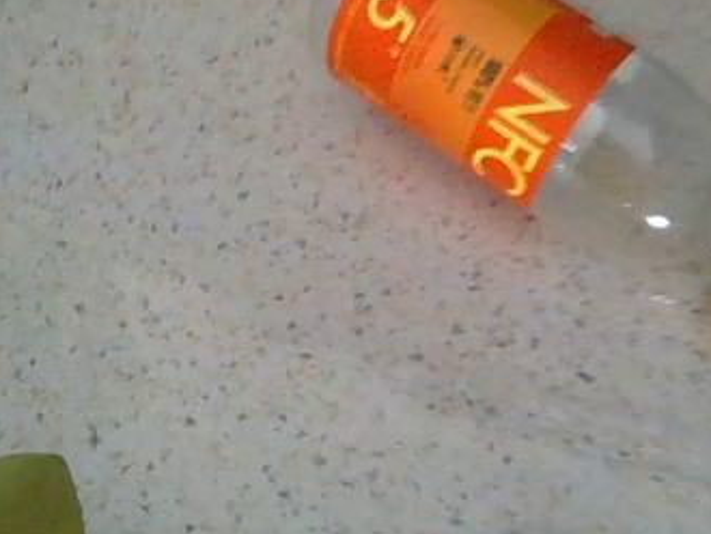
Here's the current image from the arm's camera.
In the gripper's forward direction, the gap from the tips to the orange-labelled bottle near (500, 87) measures 14.6 cm.
